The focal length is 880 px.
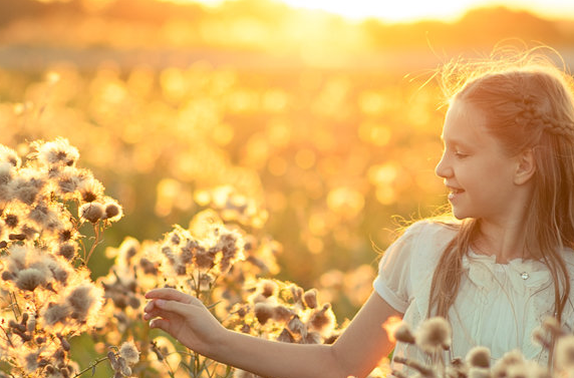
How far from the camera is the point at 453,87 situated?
10.6 ft

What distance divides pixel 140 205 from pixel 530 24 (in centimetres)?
3748

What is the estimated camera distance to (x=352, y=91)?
18.3m

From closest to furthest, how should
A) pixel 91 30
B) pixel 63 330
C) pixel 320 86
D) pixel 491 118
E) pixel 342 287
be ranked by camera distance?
pixel 63 330 → pixel 491 118 → pixel 342 287 → pixel 320 86 → pixel 91 30

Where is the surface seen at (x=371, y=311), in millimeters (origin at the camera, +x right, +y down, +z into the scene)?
(286, 413, 2928)

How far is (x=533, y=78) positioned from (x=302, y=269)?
4.29 metres

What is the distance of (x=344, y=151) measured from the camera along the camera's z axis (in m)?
11.7

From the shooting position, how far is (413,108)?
13.3m

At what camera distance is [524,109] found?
111 inches

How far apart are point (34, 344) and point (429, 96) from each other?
1386 centimetres

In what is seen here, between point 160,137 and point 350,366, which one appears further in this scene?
point 160,137

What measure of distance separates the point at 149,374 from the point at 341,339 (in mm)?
1172

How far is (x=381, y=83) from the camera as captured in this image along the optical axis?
809 inches

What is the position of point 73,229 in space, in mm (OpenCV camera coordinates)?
(-603, 115, 2494)

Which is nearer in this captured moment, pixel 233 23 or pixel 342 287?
pixel 342 287

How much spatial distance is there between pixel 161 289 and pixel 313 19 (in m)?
32.9

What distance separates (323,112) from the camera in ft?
43.4

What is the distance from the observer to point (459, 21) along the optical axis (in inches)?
1708

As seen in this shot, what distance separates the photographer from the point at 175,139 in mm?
10287

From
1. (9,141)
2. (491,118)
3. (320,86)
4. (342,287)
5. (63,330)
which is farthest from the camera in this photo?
(320,86)

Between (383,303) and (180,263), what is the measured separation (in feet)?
2.28

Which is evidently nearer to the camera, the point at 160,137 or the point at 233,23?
the point at 160,137

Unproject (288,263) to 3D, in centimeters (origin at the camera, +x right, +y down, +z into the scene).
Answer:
(1, 61, 711)
